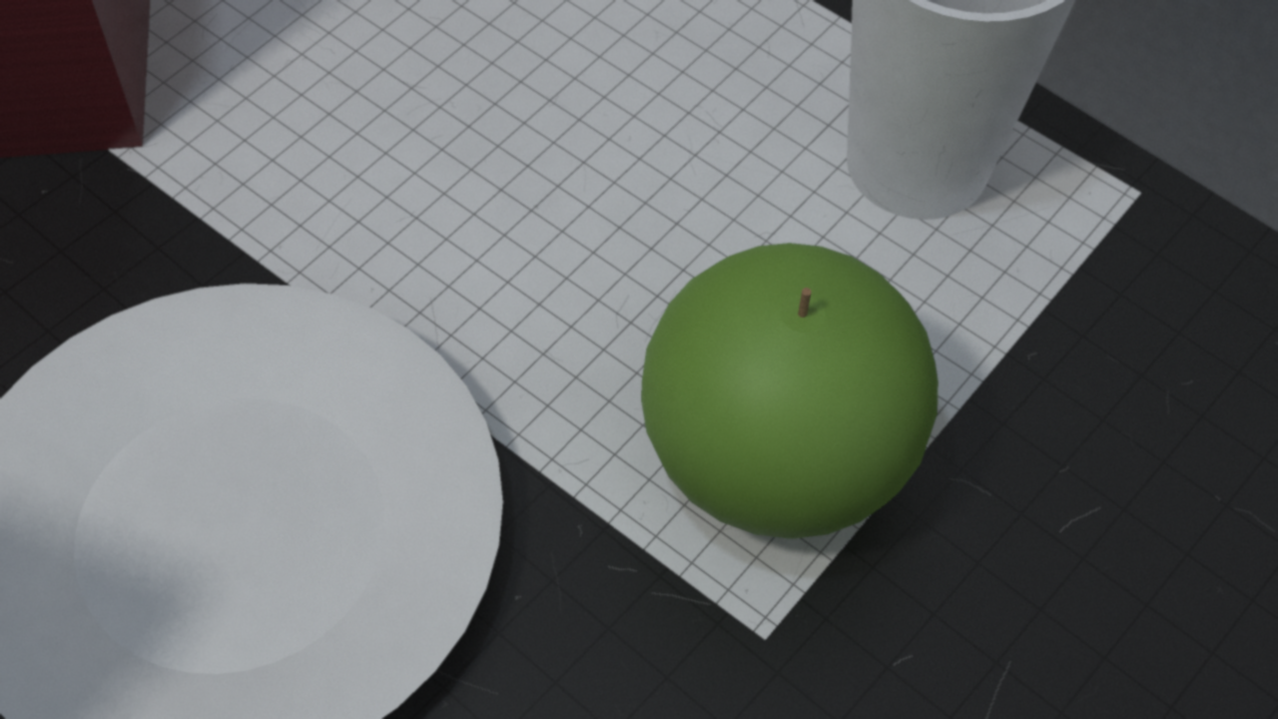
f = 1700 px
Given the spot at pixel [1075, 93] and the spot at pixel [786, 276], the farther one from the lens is the spot at pixel [1075, 93].
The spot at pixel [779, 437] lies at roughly 0.443 m from the camera.
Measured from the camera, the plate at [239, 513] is 0.495 m away.
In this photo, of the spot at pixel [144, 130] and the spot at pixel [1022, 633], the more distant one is the spot at pixel [144, 130].
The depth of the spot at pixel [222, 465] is 0.504 m.
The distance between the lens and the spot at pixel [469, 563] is 0.477 m.
